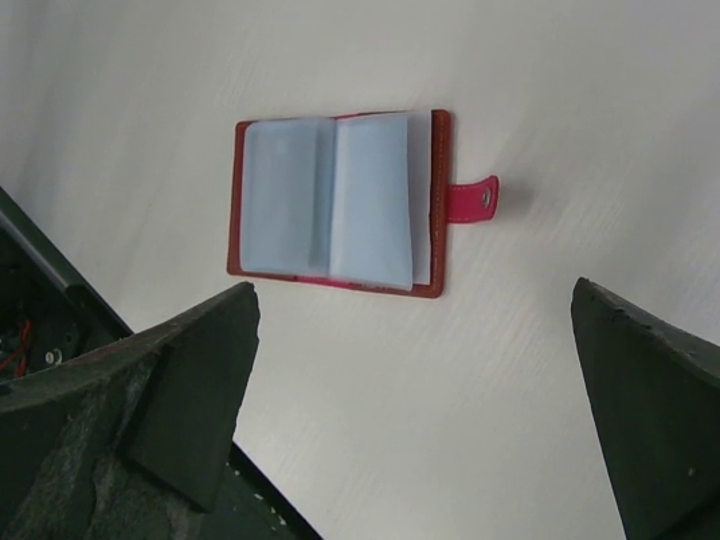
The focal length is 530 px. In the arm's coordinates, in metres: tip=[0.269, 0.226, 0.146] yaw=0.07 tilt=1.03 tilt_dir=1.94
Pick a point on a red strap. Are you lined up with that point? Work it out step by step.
Red strap: at (473, 203)
Spot straight below the gripper: (534, 282)
Offset right in the picture ≈ -0.029 m
Offset up in the picture ≈ 0.041 m
Picture right, in the arm's axes = (cos(yaw), sin(yaw)) = (cos(0.07), sin(0.07)) = (0.998, 0.070)
Picture up, in the arm's axes = (-sin(yaw), cos(yaw)) = (-0.070, 0.998)
Move = offset right * picture right + offset up * picture up = -0.029 * (0.998, 0.070) + 0.041 * (-0.070, 0.998) = (-0.032, 0.039) m
Target = tip + move = (0.269, 0.226) + (-0.032, 0.039) = (0.237, 0.265) m
Length of the move = sqrt((-0.032)^2 + 0.039^2) = 0.050 m
Lined up (within 0.02 m)? 0.050 >= 0.02, so no
